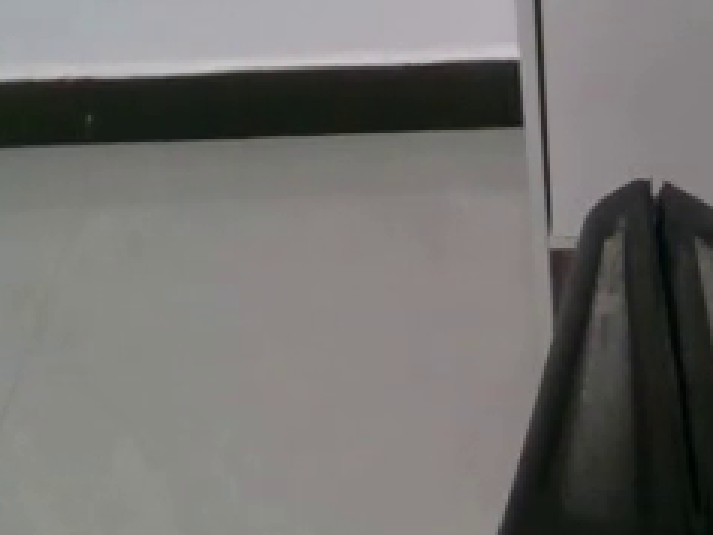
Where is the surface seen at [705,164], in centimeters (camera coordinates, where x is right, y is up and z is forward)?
(17.3, 5.2, 46.8)

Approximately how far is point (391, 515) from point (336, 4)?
0.348 metres

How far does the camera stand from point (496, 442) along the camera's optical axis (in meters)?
0.592

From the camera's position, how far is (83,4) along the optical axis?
28.55 inches

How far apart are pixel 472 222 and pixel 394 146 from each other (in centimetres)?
9.3

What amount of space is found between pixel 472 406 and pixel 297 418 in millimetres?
109

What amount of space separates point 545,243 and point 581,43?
13.2 cm

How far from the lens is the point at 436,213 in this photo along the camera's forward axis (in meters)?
0.704

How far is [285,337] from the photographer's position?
0.671 meters

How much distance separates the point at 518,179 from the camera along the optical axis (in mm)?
710

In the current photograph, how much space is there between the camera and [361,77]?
72.9 centimetres

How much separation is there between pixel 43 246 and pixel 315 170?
7.69 inches

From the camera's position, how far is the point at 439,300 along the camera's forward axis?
0.662m

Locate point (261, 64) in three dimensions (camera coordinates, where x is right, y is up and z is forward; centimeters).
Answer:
(-6.5, 14.6, 73.9)

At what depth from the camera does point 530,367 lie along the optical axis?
61.8 centimetres

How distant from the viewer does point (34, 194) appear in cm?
78.4

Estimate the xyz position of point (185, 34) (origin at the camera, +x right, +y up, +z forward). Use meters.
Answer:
(-0.115, 0.164, 0.731)
